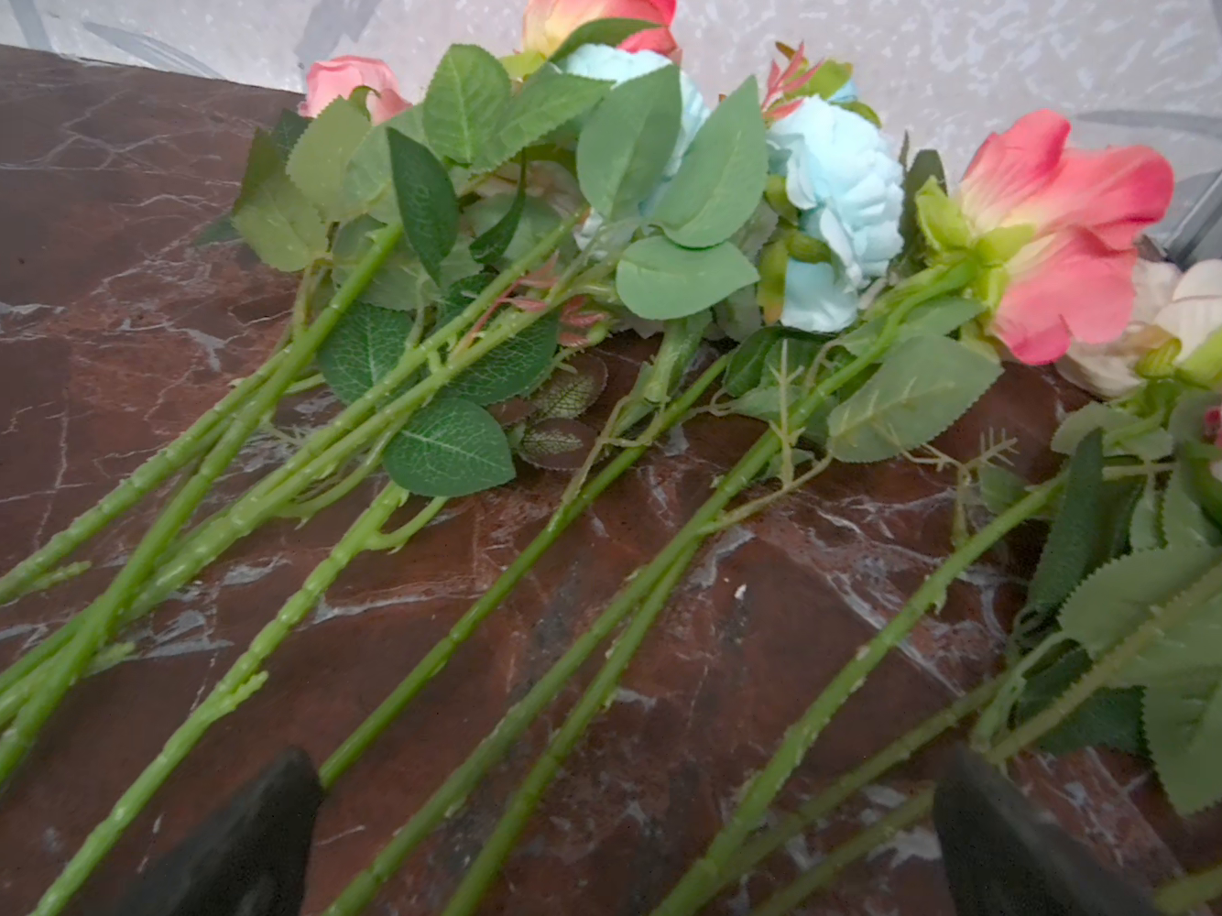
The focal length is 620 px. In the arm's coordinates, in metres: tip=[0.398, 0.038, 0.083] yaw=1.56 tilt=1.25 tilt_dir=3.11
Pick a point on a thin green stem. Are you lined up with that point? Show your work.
Thin green stem: at (234, 688)
Going straight down, the gripper lands at: (597, 886)
Error right in the image ≈ -0.098 m
Error up in the image ≈ 0.038 m
Image right, in the arm's axes = (cos(yaw), sin(yaw)) = (cos(1.56), sin(1.56)) = (0.011, 1.000)
Image up, in the arm's axes = (-sin(yaw), cos(yaw)) = (-1.000, 0.011)
Move = error right · image right + error up · image up = -0.098 · (0.011, 1.000) + 0.038 · (-1.000, 0.011) = (-0.039, -0.098) m
New position = tip + move = (0.398, 0.038) + (-0.039, -0.098) = (0.359, -0.060) m
Distance to move = √((-0.039)² + (-0.098)²) = 0.105 m
Lined up (within 0.02 m)? 0.105 ≥ 0.02, so no
